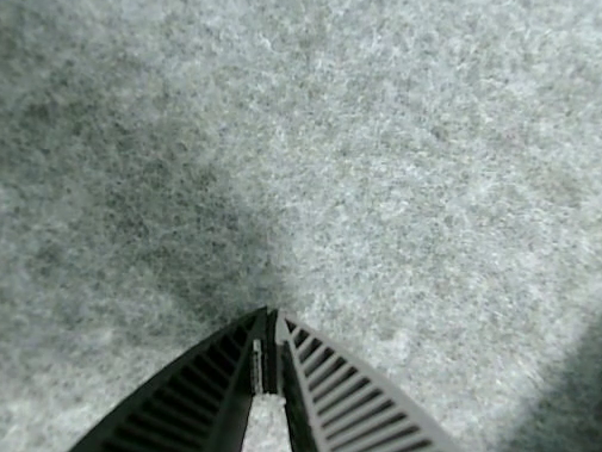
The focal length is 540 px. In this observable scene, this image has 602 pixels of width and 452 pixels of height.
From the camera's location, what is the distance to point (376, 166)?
0.134 meters

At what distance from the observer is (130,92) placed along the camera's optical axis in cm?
12.2

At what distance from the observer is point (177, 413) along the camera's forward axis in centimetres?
9.2

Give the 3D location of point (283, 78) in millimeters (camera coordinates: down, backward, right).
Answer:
(-35, -129, -4)

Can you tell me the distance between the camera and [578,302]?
0.144 meters

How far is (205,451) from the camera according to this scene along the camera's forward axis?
0.086 metres

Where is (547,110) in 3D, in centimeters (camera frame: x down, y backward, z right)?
(-2.9, -14.0, 6.3)

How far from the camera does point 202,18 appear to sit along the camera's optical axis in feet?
0.408

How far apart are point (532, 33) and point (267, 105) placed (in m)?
0.069

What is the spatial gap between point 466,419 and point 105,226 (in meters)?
0.103

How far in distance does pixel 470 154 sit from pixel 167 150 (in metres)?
0.075

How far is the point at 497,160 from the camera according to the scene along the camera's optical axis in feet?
0.457

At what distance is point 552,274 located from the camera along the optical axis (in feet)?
0.468

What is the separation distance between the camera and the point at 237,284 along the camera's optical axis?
0.130 metres

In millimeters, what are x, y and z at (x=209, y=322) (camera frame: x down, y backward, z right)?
(23, -129, -22)

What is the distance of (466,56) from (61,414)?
13.0cm

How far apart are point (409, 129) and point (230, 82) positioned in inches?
1.78

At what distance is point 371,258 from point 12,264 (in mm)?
84
